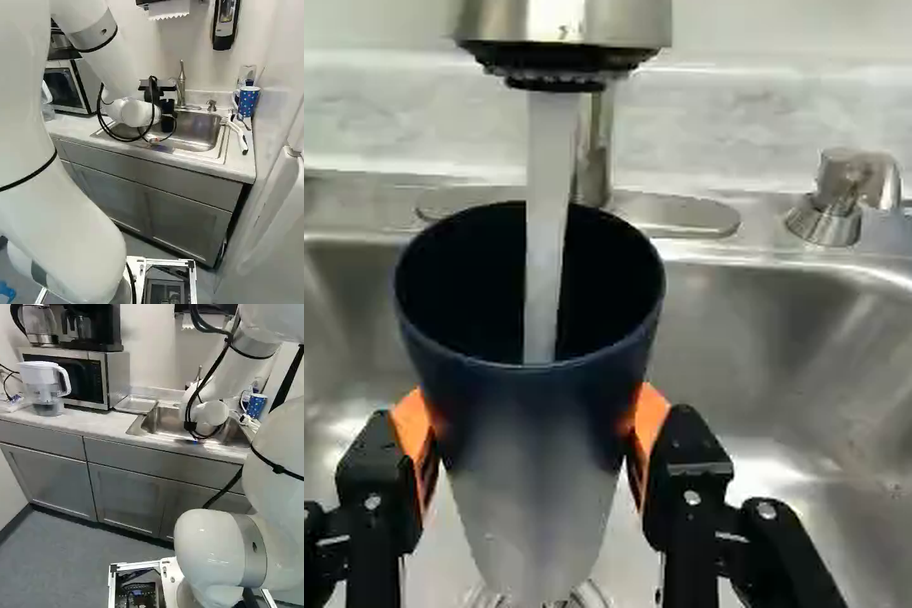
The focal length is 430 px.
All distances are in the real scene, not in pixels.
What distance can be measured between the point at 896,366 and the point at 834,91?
22.6cm

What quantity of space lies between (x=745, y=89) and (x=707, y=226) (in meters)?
0.126

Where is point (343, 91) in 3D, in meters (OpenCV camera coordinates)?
(-0.241, -0.195, 0.364)

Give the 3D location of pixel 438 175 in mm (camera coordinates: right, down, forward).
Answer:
(-163, -123, 398)

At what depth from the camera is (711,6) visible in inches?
14.73

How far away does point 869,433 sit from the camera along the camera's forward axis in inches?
15.01

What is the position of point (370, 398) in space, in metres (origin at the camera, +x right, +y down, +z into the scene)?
(-0.235, 0.094, 0.395)

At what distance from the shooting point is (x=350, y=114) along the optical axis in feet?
1.230

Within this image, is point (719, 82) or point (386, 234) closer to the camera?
point (386, 234)

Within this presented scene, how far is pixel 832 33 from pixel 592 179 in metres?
0.242

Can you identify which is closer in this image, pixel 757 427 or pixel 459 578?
pixel 459 578

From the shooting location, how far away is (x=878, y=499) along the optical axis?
37.8 cm

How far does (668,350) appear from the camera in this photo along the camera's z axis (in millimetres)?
381

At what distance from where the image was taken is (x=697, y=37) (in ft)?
1.269

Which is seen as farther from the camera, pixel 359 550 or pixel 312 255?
pixel 312 255

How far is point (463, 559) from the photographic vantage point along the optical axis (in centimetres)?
34.7

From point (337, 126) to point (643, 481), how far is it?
423 millimetres

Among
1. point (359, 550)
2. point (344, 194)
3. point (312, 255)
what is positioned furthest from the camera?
point (344, 194)

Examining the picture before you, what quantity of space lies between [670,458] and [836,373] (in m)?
0.291

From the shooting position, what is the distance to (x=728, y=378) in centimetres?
40.0

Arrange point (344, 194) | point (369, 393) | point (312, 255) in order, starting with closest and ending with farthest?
point (312, 255) → point (344, 194) → point (369, 393)

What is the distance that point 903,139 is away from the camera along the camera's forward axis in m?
0.425

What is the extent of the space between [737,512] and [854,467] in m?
0.328
